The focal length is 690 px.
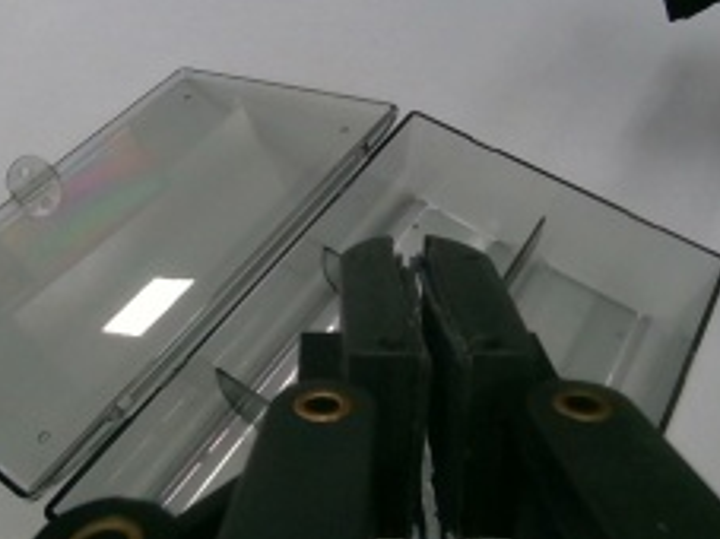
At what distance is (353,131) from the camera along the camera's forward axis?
0.312 m

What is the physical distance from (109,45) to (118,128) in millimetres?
61

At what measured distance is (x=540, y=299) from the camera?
0.266 metres

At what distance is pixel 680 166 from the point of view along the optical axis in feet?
1.032

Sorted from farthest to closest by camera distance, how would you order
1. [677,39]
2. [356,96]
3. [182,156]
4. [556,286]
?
[677,39], [356,96], [182,156], [556,286]

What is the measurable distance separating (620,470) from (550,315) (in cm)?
20.6

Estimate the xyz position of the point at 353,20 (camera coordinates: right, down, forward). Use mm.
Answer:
(-3, -132, 362)

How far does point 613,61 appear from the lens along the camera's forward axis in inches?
14.01

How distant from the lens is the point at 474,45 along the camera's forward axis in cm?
35.6

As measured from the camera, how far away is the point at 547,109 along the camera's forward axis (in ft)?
1.088

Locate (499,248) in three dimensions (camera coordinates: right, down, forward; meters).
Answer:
(0.056, -0.008, 0.280)

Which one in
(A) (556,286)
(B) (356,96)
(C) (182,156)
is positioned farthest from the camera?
(B) (356,96)

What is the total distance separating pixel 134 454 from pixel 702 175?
0.869ft

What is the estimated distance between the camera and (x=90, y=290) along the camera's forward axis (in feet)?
0.837

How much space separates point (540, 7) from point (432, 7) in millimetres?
60

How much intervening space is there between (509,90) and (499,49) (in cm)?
3.2

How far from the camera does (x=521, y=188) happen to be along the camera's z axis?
10.02 inches

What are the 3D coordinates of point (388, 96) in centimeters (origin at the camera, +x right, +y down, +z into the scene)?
(1.4, -8.3, 33.0)

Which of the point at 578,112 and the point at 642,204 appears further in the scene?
the point at 578,112

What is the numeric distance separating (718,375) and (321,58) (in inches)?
8.88

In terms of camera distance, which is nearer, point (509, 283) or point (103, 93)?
point (509, 283)

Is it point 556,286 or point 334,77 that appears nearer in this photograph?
point 556,286

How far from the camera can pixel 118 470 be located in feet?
0.611
